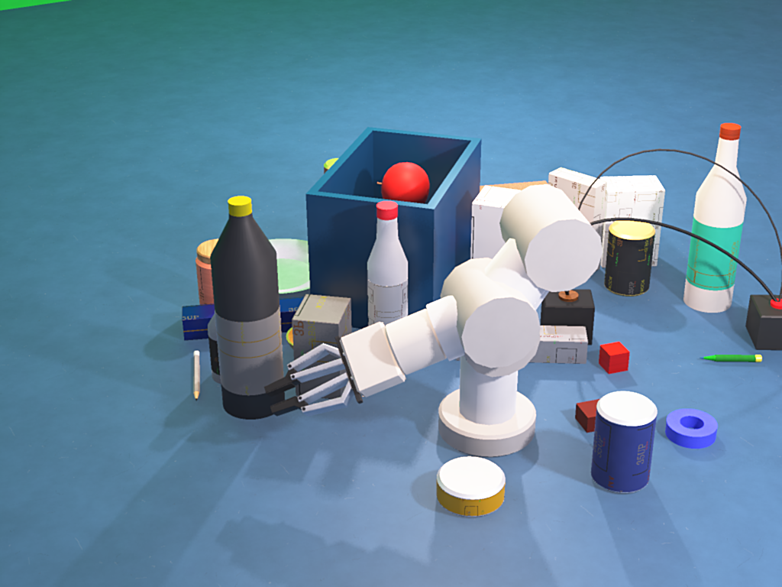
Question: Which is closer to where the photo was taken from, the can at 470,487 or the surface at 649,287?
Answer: the can at 470,487

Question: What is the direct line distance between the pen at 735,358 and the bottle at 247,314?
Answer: around 2.4 feet

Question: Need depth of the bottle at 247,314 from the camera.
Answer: around 5.2 feet

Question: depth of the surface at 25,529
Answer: around 4.8 feet

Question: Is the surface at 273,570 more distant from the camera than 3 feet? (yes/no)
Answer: yes

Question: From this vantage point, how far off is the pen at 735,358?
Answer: around 5.8 feet

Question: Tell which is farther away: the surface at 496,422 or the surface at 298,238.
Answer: the surface at 298,238

